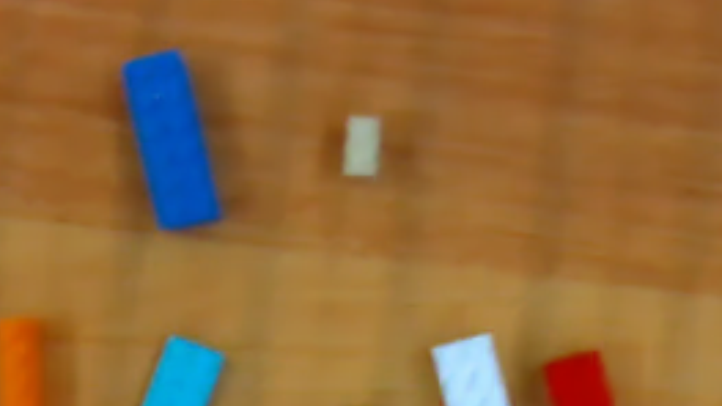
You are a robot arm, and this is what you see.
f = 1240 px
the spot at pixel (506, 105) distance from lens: 13.9 inches
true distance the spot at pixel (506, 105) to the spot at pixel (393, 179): 1.5 inches
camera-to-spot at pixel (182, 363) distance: 13.8 inches
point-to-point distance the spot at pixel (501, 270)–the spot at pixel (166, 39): 4.6 inches
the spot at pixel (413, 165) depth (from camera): 14.0 inches
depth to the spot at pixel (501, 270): 13.7 inches
